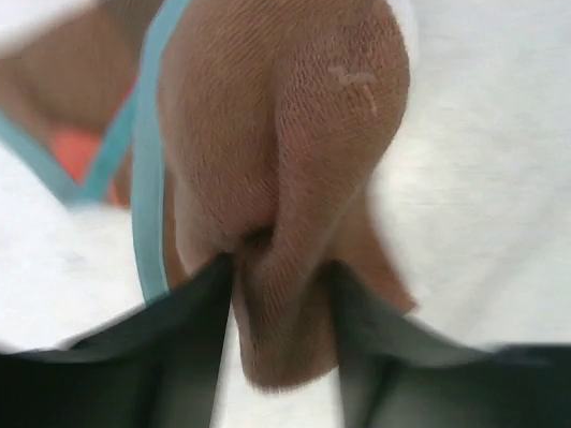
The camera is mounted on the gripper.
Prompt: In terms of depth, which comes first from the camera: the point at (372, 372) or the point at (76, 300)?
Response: The point at (372, 372).

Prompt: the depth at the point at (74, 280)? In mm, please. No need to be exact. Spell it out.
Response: Two hundred ninety millimetres.

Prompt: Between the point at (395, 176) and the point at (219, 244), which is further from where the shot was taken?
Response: The point at (395, 176).

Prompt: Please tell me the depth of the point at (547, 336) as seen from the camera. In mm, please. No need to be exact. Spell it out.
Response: Three hundred fifteen millimetres.

